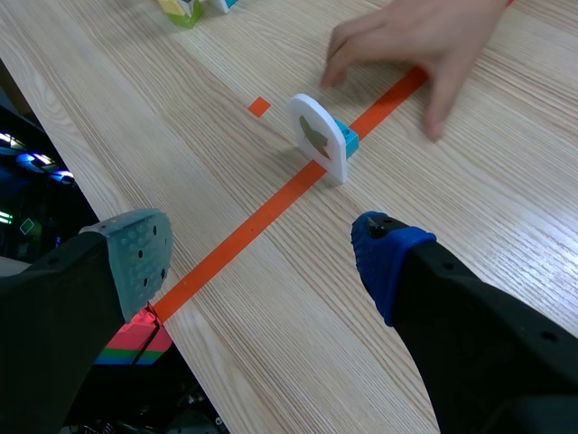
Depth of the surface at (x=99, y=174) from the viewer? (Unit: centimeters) Looks like 40.6 cm.
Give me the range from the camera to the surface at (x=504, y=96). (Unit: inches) Roughly 12.3 in from the viewpoint.
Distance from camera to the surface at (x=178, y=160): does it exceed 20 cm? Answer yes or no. yes
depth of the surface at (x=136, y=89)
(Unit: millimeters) 440 mm, roughly.
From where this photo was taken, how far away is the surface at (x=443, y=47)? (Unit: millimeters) Roughly 287 mm.
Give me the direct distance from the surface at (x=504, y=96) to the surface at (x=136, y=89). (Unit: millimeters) The distance is about 410 mm.
